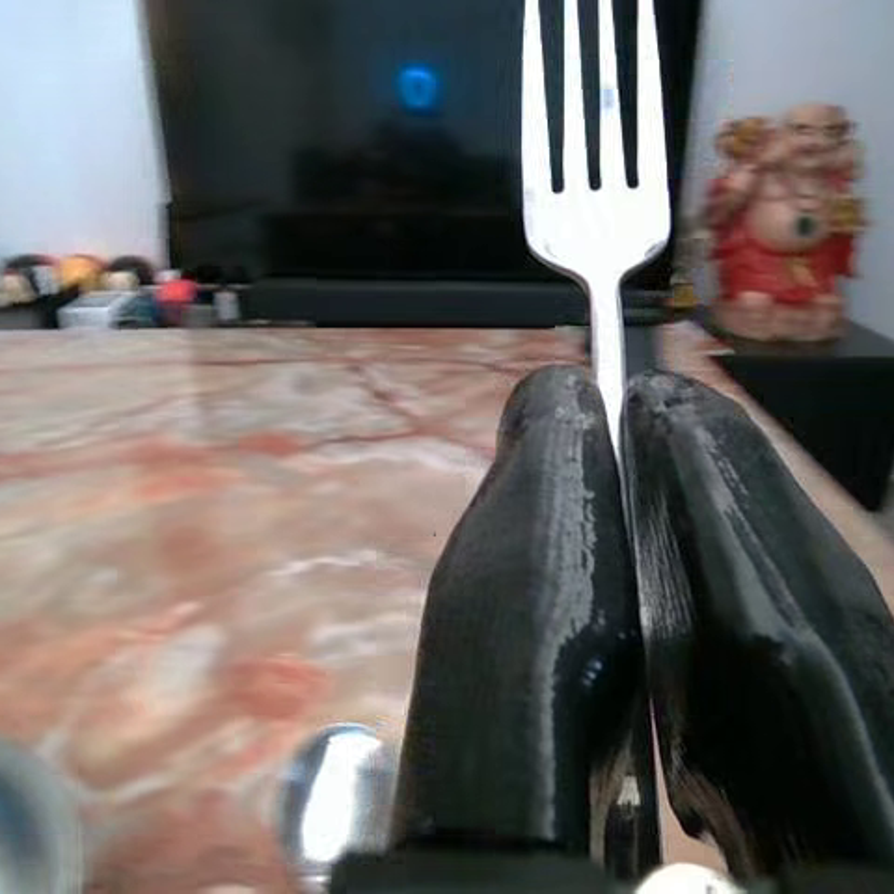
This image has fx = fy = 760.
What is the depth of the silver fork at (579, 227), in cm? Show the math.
Physical size ~ 2.2 cm
Opposite edges: (526, 229), (669, 224)
Size in the image = sqrt((669 - 526)**2 + (229 - 224)**2) = 143 px
Depth = focal length * physical size / size in the image = 760 * 2.2 / 143 = 11.7 cm
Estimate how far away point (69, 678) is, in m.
0.333
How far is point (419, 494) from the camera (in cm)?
50.0
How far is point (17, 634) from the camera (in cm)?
36.2
